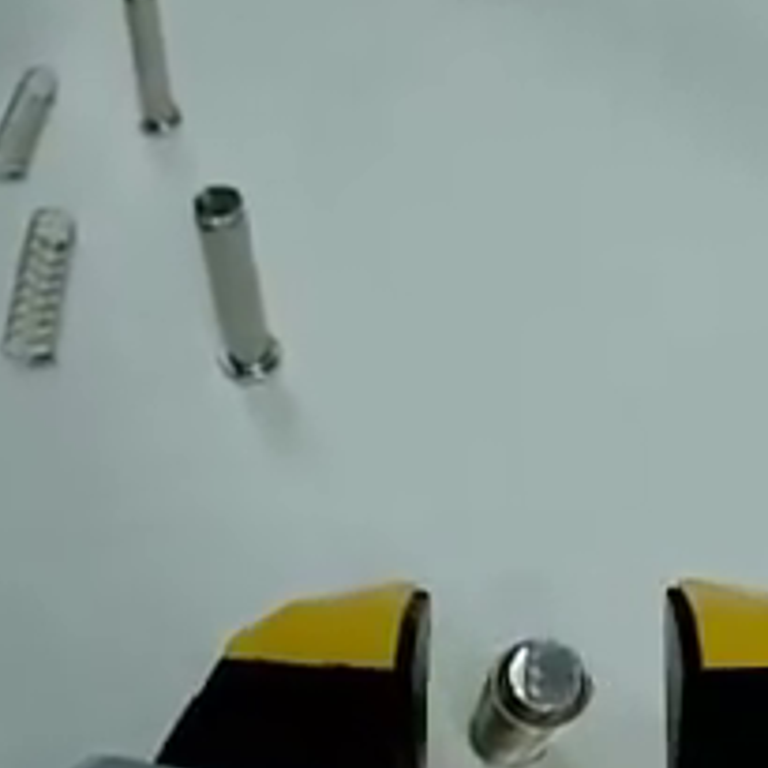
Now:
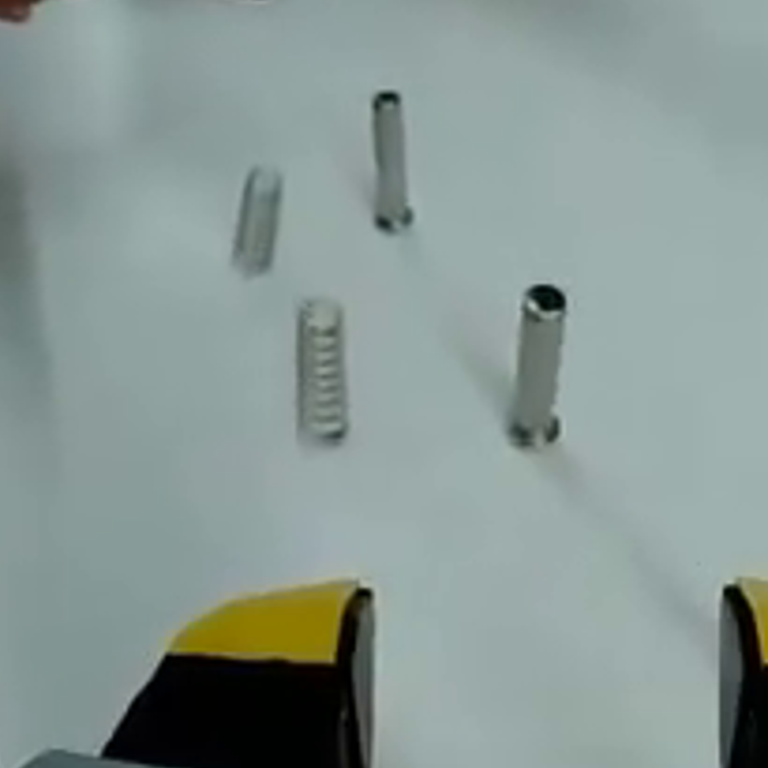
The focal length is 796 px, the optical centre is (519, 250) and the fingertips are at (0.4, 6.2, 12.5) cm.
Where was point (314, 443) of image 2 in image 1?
[23, 368]
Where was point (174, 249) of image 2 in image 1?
out of view
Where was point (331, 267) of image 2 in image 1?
[83, 174]
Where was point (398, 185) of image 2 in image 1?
[161, 83]
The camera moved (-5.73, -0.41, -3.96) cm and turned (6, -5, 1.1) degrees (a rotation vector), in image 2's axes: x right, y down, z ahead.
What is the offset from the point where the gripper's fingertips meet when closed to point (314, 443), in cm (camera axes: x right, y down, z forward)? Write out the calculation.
Match in image 1: (23, 368)
Lens distortion: too large to triangulate
Depth ≈ 23.8 cm
Right of the camera ≈ -6.4 cm
Down from the camera ≈ 6.1 cm
Offset = (right, down, depth) - fingertips = (-6.4, 6.1, 23.8) - (0.4, 6.2, 12.5) = (-6.8, -0.1, 11.3) cm
If I closed now, would that point be between the fingertips? no
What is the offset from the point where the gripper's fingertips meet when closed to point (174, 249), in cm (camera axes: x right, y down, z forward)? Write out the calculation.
Match in image 1: out of view, so can't triangulate
Depth ≈ 30.7 cm
Right of the camera ≈ -14.2 cm
Down from the camera ≈ 0.0 cm
Offset = (right, down, depth) - fingertips = (-14.2, 0.0, 30.7) - (0.4, 6.2, 12.5) = (-14.6, -6.2, 18.2) cm
If I closed now, would that point be between the fingertips? no
